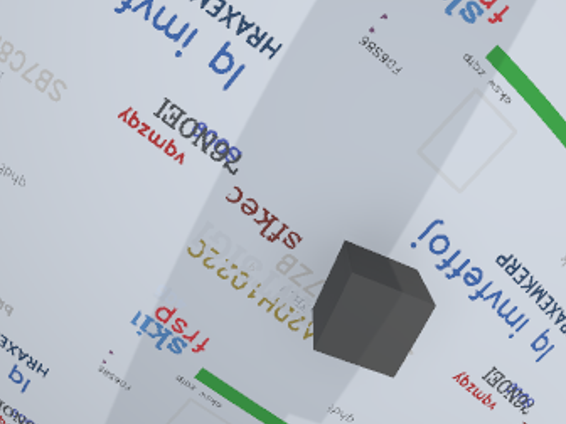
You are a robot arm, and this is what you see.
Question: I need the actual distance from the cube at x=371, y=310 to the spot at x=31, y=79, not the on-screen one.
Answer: The spot at x=31, y=79 lies at a distance from the cube at x=371, y=310 of about 17.1 centimetres.

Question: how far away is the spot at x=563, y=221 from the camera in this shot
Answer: The distance between the lens and the spot at x=563, y=221 is 20.5 centimetres.

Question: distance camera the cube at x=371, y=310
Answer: The camera is separated from the cube at x=371, y=310 by 18.2 centimetres.

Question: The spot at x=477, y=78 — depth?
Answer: The camera's distance to the spot at x=477, y=78 comes out to 19.0 centimetres.

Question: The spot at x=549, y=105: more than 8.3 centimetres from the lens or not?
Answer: yes

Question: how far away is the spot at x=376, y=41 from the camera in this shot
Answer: Along the camera's viewing axis, the spot at x=376, y=41 is 18.9 centimetres out.

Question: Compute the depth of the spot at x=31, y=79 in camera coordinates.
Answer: The spot at x=31, y=79 lies at roughly 19.7 centimetres from the camera.

